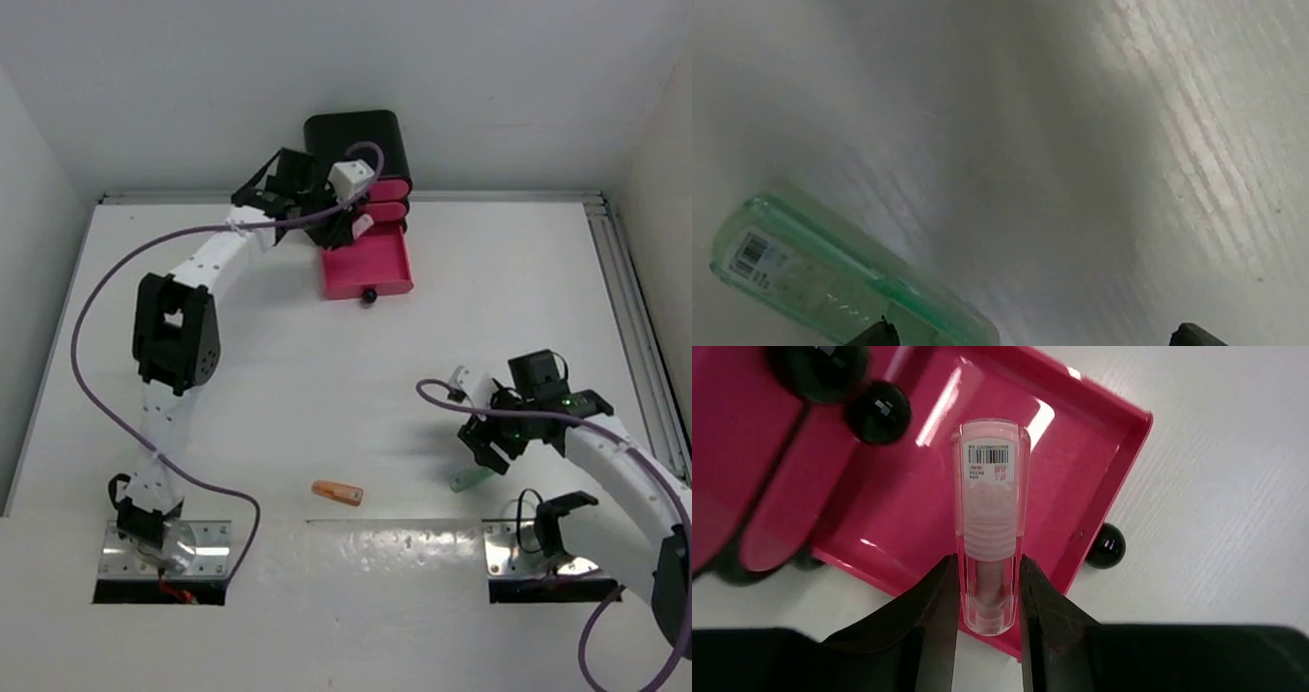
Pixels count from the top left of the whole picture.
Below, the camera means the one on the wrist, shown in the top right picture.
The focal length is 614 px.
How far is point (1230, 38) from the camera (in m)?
0.15
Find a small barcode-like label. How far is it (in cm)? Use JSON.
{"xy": [754, 258], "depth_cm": 15.9}
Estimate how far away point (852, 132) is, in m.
0.16
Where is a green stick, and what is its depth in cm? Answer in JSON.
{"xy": [855, 297], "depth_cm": 16.5}
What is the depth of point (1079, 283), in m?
0.17
